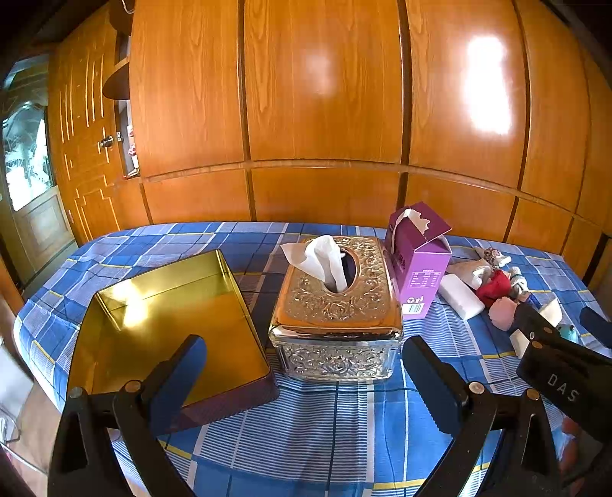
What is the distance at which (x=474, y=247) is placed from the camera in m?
0.475

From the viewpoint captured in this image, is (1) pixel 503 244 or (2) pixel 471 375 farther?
(1) pixel 503 244

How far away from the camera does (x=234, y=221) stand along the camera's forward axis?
634 mm

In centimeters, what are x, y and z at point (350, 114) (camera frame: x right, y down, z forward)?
(10.3, -34.0, 43.7)

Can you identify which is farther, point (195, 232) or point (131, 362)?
point (195, 232)

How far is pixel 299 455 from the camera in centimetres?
16.8

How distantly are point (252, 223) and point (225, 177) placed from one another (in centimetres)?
14.6

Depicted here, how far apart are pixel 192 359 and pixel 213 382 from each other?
18.8 cm

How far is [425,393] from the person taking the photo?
0.076 m

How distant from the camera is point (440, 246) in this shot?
0.250m

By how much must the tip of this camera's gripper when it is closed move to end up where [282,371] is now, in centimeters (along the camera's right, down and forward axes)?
(-2.2, 7.4, 9.6)

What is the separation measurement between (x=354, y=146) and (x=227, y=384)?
51.8 cm

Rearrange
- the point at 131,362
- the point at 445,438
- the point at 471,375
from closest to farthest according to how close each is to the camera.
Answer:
the point at 445,438
the point at 471,375
the point at 131,362

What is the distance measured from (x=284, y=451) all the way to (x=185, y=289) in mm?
320

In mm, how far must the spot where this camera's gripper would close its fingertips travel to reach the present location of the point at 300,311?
71

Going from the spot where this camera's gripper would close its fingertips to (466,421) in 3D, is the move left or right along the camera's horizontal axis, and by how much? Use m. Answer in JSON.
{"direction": "right", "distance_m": 0.051}

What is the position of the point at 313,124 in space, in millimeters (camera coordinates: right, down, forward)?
(22, -323, 462)

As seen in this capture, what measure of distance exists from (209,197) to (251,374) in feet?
1.696

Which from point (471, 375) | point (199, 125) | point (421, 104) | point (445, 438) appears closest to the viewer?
point (445, 438)

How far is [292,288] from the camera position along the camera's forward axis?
0.226m

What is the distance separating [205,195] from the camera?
1.958ft

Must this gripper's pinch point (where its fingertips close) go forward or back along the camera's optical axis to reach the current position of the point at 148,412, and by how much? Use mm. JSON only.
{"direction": "back", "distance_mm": 77}

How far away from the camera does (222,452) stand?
0.551ft

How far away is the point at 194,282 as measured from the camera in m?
0.400

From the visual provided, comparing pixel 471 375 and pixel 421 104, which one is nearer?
pixel 471 375

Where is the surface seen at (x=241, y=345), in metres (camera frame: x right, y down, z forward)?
(-0.081, 0.103, 0.287)

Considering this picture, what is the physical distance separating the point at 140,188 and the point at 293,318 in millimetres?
732
